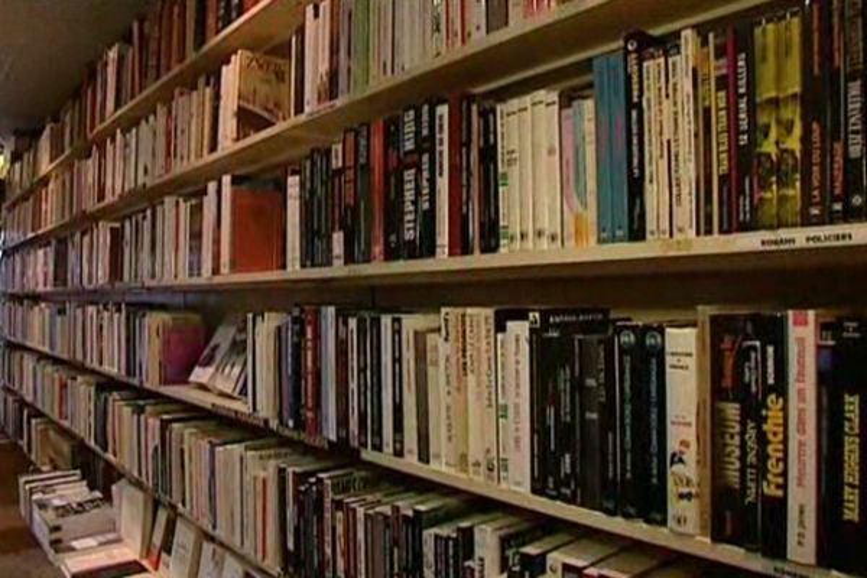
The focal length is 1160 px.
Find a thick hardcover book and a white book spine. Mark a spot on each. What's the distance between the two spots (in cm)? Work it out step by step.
Thick hardcover book: at (850, 447), depth ≈ 106.6 cm
White book spine: at (804, 435), depth ≈ 109.4 cm
Difference across the image ≈ 3.5 cm
Depth difference = 109.4 − 106.6 = 2.8 cm
Distance = √(difference across the image² + depth difference²) = √(3.5² + 2.8²) = 4.5 cm
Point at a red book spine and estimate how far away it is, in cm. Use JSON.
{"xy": [733, 129], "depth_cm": 114.3}
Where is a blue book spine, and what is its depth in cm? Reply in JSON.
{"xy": [617, 149], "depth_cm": 124.8}
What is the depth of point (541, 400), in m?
1.341
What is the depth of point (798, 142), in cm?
109.7
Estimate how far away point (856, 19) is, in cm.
105.7
